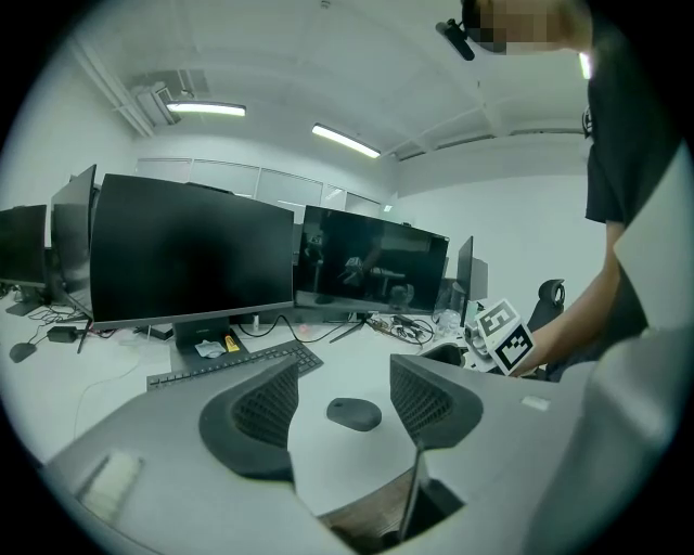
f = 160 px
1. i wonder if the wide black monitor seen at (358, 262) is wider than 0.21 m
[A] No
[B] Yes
[B]
